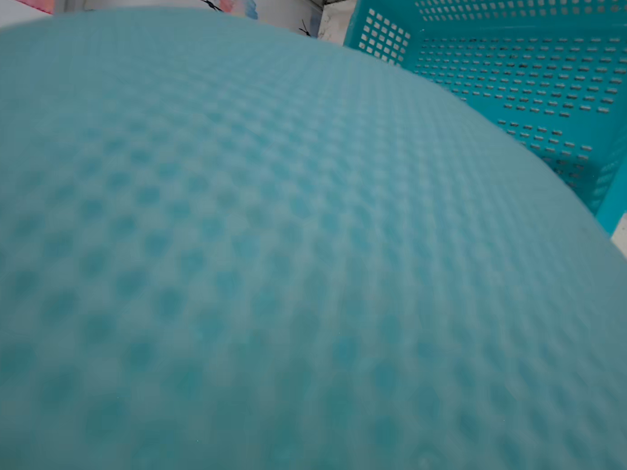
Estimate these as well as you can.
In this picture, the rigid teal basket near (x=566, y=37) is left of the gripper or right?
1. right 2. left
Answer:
1.
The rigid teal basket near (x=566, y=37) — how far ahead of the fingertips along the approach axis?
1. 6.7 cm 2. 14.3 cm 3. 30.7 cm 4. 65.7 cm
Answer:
3.
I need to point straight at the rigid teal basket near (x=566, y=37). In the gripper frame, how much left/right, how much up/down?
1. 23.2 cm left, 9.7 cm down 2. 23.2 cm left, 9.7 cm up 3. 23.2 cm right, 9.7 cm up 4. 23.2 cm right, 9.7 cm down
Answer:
3.
